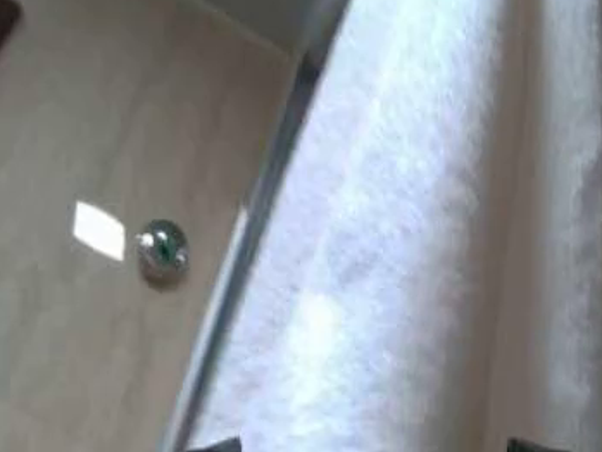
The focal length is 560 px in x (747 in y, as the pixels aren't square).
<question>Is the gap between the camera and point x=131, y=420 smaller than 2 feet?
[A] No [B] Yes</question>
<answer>A</answer>
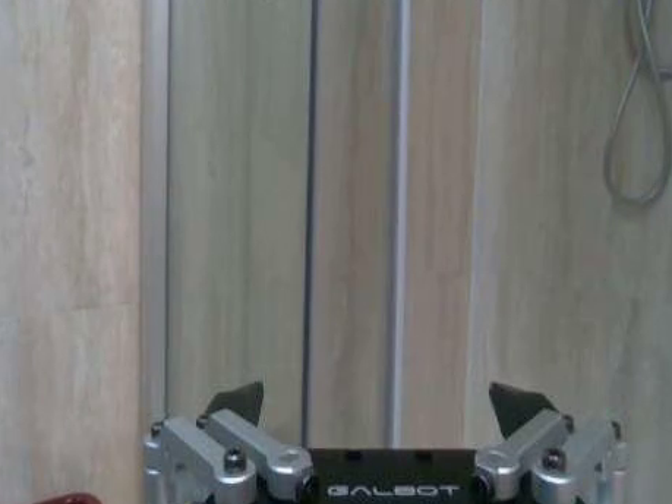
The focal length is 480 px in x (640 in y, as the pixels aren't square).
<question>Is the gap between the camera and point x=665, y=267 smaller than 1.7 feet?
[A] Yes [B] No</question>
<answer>B</answer>
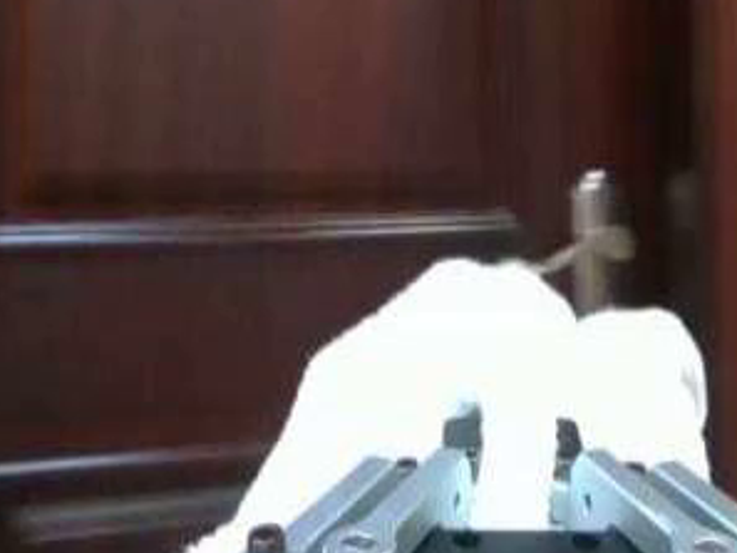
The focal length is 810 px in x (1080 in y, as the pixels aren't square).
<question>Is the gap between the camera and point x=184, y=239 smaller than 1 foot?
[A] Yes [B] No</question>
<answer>B</answer>
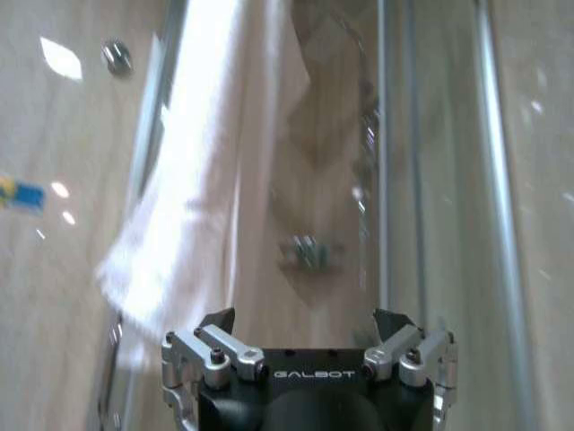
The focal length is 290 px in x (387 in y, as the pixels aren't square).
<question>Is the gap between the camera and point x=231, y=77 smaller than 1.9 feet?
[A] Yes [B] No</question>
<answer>A</answer>
